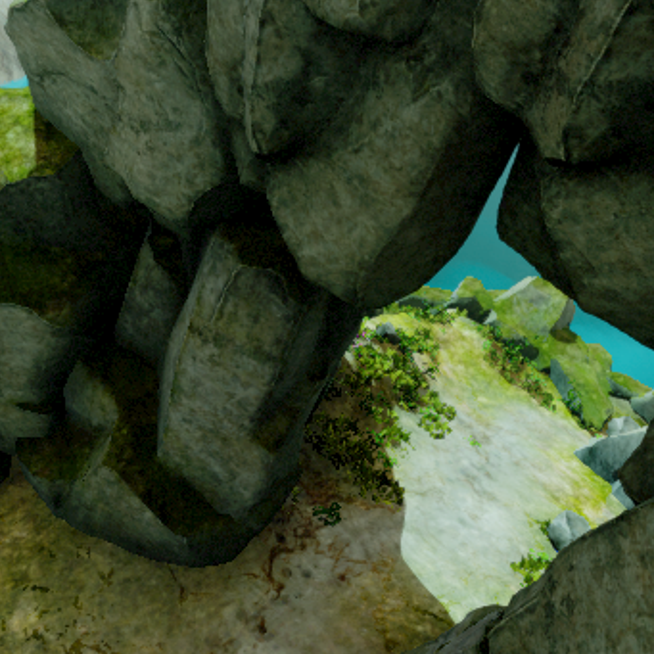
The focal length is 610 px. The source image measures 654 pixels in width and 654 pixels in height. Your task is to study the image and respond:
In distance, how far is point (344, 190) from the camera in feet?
23.7

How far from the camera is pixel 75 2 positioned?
27.1ft

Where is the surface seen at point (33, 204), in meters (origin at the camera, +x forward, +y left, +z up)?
(11.06, 5.19, 2.22)

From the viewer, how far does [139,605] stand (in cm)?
1217

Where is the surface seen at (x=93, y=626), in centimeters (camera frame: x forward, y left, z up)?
(1176, 419, -536)

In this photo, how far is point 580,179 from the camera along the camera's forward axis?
4905mm

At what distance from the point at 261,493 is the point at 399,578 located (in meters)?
3.36

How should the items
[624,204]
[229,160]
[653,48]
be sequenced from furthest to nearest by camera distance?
1. [229,160]
2. [624,204]
3. [653,48]

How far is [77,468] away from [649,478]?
34.1 ft

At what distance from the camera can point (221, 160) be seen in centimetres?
867

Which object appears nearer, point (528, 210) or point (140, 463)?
point (528, 210)

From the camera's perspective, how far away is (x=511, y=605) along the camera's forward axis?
651cm

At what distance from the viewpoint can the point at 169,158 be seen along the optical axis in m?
8.80

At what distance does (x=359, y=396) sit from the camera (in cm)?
1676

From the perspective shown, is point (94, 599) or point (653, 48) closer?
point (653, 48)

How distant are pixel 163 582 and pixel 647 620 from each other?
33.7 ft

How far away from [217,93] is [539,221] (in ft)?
14.0

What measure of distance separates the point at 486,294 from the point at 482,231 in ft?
87.4

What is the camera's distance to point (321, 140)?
23.1 feet

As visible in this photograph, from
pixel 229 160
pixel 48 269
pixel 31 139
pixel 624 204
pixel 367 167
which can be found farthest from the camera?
pixel 48 269

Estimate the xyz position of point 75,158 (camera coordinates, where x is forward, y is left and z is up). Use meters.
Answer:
(10.96, 4.44, 3.04)

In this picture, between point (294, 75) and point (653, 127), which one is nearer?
point (653, 127)

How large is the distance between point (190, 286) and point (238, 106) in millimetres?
4811
